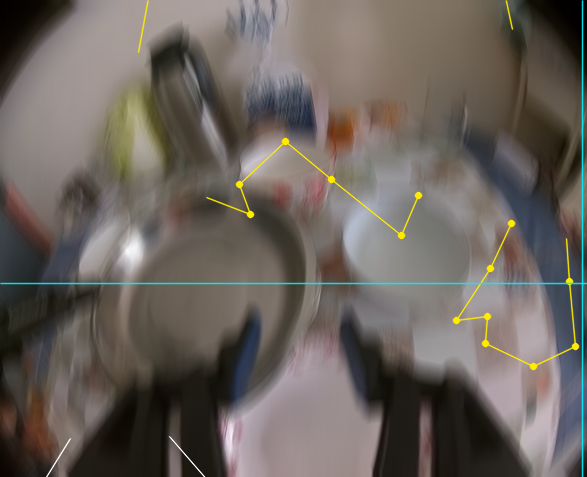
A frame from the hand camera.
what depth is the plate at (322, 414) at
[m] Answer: roughly 0.149 metres
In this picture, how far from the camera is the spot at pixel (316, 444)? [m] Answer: roughly 0.135 metres
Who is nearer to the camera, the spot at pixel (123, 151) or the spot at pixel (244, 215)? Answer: the spot at pixel (244, 215)
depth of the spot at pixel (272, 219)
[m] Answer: roughly 0.196 metres
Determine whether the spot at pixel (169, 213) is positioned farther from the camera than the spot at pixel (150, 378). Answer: yep
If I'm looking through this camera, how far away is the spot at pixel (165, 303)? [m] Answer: roughly 0.190 metres
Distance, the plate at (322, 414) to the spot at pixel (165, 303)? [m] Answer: roughly 0.175 metres
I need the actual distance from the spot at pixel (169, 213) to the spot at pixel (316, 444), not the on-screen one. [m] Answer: roughly 0.277 metres
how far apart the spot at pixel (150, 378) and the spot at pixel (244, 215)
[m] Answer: roughly 0.175 metres
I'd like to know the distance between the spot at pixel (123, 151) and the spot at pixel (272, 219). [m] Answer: roughly 0.376 metres
